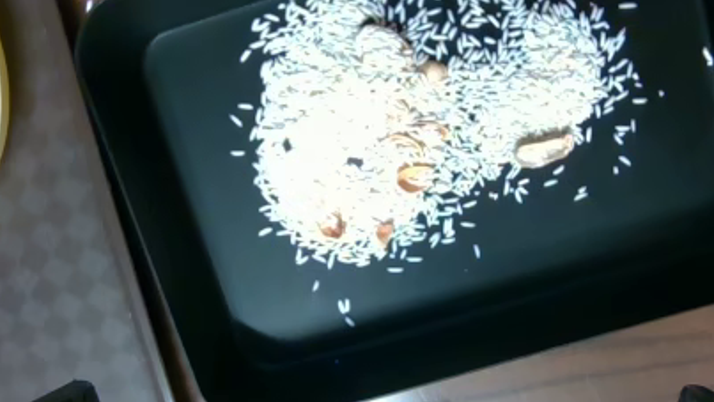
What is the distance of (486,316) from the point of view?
0.895 ft

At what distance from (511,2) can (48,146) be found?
8.67 inches

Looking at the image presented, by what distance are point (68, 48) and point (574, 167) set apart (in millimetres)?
237

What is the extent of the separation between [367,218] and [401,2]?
0.10 meters

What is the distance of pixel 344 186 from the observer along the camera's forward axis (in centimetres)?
26.7

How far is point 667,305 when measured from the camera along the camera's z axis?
24.2 cm

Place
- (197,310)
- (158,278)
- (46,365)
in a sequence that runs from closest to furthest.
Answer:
(158,278)
(197,310)
(46,365)

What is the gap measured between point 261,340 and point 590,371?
16.5 cm

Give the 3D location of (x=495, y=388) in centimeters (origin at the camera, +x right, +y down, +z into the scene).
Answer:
(7.0, 9.5, 28.3)

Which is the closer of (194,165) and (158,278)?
(158,278)

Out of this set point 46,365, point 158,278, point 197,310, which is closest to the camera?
point 158,278

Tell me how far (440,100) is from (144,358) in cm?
18.9

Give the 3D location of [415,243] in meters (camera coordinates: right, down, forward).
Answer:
(0.028, 0.020, 0.271)

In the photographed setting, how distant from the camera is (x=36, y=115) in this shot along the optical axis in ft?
0.89

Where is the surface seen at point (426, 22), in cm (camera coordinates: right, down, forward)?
(3.1, -7.9, 25.7)

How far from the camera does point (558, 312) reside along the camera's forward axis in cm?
26.2

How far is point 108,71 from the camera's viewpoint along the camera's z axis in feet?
0.80

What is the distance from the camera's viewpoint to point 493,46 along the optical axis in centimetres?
25.7

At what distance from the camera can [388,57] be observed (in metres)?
0.26

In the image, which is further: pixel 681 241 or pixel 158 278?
pixel 681 241

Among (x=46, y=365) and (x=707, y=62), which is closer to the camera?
(x=707, y=62)

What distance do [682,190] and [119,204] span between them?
10.43 inches

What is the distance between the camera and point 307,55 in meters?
0.26
